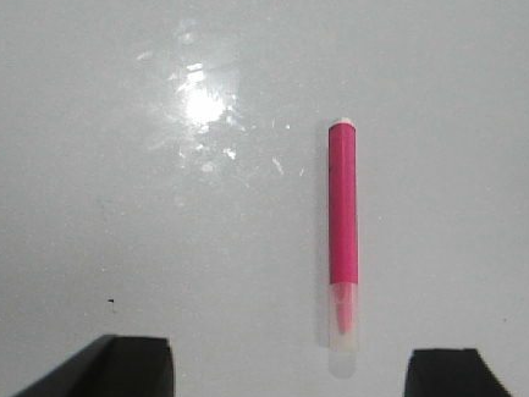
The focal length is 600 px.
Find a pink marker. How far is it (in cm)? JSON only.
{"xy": [343, 249], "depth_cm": 31.9}
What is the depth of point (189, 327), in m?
0.310
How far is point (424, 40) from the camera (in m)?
0.378
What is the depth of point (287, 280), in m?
0.324
